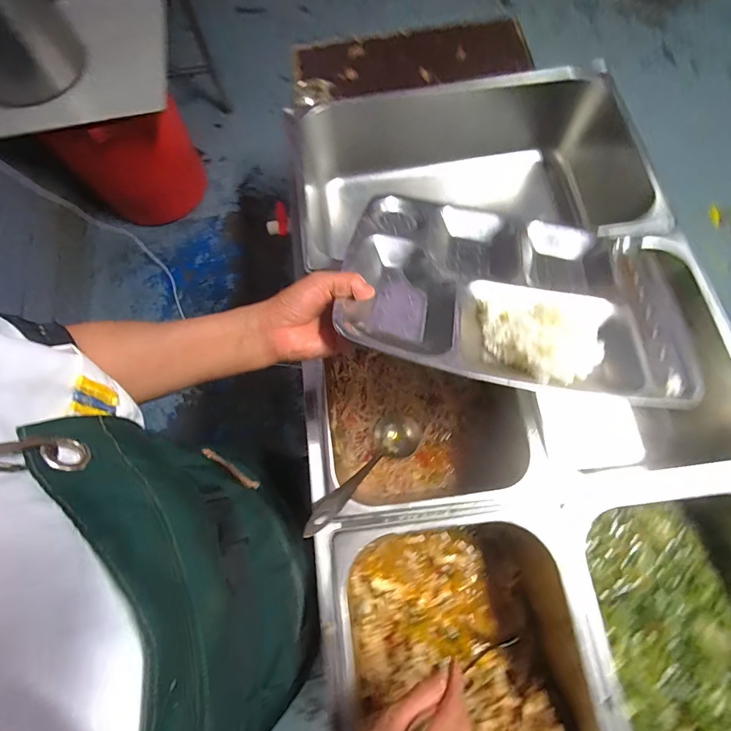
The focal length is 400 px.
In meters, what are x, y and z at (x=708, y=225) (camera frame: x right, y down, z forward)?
(1.431, -0.585, 1.658)

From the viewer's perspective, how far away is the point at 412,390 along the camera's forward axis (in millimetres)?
624

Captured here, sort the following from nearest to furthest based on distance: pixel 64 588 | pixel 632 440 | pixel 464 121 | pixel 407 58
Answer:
pixel 64 588 → pixel 632 440 → pixel 464 121 → pixel 407 58

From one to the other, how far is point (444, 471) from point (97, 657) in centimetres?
49.0

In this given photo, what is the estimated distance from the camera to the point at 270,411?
1491 mm

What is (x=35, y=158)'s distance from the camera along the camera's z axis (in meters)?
1.30

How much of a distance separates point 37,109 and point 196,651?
1.55 meters

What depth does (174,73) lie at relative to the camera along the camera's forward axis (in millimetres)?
1620

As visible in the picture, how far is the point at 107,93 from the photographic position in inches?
43.78

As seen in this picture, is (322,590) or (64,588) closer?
(64,588)

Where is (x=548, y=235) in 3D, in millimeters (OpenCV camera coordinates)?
(221, -157, 479)

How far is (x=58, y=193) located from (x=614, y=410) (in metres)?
1.78

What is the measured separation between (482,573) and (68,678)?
1.667 feet

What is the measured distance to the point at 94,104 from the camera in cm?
113.5

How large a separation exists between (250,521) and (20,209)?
1656 millimetres

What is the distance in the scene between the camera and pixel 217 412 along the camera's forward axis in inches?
56.64

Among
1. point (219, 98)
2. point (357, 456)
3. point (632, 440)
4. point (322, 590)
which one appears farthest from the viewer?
point (219, 98)

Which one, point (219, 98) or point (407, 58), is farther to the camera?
point (219, 98)

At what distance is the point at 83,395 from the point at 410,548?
0.47 metres

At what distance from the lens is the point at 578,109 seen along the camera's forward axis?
0.66m

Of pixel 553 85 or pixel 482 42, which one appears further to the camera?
pixel 482 42

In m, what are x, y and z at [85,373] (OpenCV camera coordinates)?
(-0.163, 0.004, 0.231)

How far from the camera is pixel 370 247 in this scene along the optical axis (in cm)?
43.2
